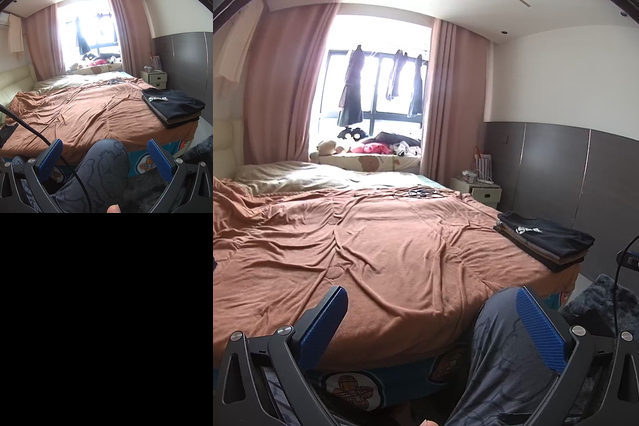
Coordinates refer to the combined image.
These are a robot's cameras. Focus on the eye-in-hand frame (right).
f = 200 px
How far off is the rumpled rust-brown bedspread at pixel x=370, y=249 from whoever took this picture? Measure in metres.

roughly 0.57 m

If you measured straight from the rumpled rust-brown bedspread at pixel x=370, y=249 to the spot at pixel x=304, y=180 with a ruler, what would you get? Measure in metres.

roughly 0.81 m

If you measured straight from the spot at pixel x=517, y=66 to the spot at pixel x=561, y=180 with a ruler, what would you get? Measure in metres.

roughly 1.35 m

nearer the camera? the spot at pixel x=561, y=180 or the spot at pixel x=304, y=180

the spot at pixel x=304, y=180

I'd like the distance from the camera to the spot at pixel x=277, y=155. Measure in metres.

roughly 1.36 m

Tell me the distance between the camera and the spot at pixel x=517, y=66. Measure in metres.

roughly 1.58 m

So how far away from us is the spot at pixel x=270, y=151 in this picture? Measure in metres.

roughly 1.31 m

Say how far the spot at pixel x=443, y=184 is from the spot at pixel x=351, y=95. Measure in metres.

roughly 1.46 m

